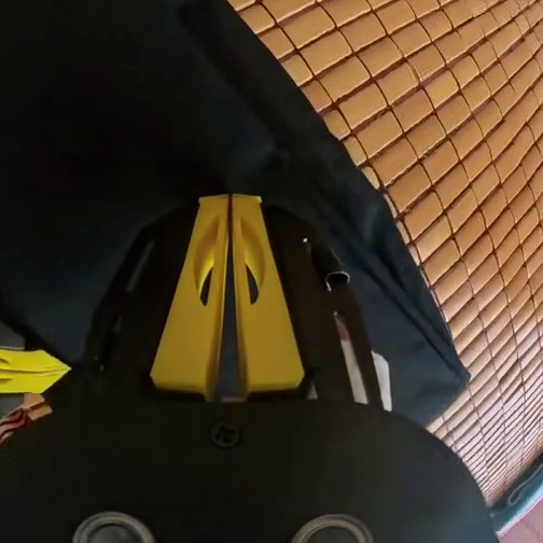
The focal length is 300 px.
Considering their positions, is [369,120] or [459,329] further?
[459,329]

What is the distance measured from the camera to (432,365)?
0.260m

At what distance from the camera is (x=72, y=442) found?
45 mm

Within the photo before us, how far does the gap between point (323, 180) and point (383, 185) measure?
53mm

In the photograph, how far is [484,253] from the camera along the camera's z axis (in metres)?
0.252

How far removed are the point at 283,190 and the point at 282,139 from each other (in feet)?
0.107

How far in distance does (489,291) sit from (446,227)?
0.097 metres

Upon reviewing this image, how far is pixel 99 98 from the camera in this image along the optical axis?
146 millimetres

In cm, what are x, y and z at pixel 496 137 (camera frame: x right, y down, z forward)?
(21.8, -10.9, 22.4)

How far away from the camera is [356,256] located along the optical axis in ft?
0.689

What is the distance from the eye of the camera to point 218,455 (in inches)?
1.92

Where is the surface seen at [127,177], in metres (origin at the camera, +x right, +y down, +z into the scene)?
(-0.089, -0.056, 0.165)

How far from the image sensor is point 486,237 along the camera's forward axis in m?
0.248

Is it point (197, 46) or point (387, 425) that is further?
point (197, 46)

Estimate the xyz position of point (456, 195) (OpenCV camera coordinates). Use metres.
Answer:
(0.159, -0.055, 0.229)

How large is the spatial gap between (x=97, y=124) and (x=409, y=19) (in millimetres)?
261

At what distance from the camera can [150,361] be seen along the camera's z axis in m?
0.065

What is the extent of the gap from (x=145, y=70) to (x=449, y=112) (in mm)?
242

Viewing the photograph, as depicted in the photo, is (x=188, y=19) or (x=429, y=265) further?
(x=429, y=265)

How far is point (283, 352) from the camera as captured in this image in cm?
7.1

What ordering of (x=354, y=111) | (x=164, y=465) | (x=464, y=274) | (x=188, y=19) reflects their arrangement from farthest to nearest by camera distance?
1. (x=464, y=274)
2. (x=354, y=111)
3. (x=188, y=19)
4. (x=164, y=465)

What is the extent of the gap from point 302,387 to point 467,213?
24.7cm

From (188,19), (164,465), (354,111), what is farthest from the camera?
(354,111)
